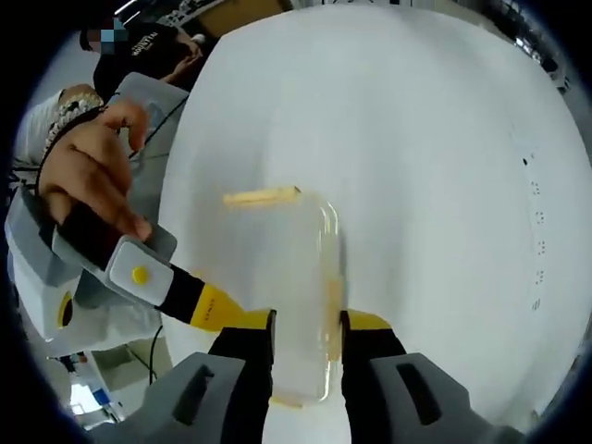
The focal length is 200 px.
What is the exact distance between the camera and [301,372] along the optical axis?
0.183 metres

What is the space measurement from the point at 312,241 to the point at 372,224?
2.47 inches

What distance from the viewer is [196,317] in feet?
0.273

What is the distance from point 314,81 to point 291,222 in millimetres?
201

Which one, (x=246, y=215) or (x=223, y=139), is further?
(x=223, y=139)

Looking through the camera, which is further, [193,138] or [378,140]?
[193,138]

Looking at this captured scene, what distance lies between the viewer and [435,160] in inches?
6.75

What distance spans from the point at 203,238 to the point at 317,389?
0.244m

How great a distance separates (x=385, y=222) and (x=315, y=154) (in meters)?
0.105

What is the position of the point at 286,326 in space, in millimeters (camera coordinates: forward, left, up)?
(195, 19, -112)

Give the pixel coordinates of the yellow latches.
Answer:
(262, 195)

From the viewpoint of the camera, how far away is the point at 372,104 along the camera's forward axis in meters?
0.197

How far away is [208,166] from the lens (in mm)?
249

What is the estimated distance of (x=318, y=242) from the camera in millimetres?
196

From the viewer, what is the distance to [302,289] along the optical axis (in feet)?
0.640

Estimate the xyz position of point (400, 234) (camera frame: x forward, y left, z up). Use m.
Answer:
(0.176, -0.095, -0.009)

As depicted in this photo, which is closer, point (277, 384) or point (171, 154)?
point (277, 384)

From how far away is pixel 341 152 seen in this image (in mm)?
200
